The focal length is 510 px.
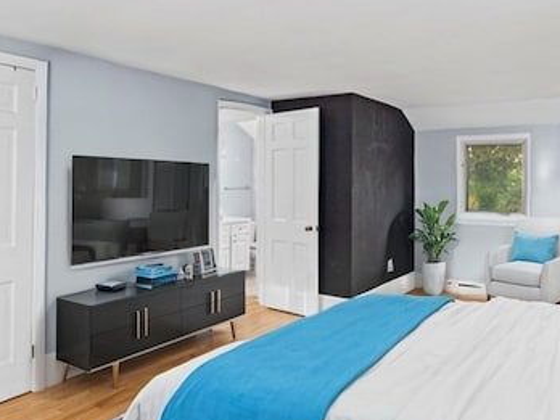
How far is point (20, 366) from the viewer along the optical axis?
351cm

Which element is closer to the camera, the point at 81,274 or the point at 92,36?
the point at 92,36

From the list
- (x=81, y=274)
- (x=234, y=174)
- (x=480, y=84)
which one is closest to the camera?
(x=81, y=274)

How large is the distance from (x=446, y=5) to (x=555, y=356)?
177 cm

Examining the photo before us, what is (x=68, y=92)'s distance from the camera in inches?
142

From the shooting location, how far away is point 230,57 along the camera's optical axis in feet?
12.0

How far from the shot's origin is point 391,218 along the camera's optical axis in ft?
19.4

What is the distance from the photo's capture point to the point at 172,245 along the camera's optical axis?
433 cm

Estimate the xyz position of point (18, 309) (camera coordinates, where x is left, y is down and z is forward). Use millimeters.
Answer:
(1680, 631, 3476)

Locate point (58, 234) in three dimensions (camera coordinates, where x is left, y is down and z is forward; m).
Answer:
(1.51, 0.15, 3.65)

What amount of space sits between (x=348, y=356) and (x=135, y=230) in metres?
2.21

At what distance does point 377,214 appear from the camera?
219 inches

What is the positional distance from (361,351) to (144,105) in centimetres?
269

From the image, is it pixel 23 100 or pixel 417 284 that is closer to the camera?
pixel 23 100

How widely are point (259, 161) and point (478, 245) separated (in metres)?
2.84

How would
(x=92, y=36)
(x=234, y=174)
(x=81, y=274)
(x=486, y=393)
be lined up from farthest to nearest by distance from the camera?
1. (x=234, y=174)
2. (x=81, y=274)
3. (x=92, y=36)
4. (x=486, y=393)

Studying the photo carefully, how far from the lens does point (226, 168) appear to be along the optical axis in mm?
7712

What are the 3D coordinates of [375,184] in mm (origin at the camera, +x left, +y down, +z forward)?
(-1042, -288, 5523)

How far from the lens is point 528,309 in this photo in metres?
3.12

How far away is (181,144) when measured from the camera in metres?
4.46

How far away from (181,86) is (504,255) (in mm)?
3741

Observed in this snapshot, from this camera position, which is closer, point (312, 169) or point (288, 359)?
point (288, 359)

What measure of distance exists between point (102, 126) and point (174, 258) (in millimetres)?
1283
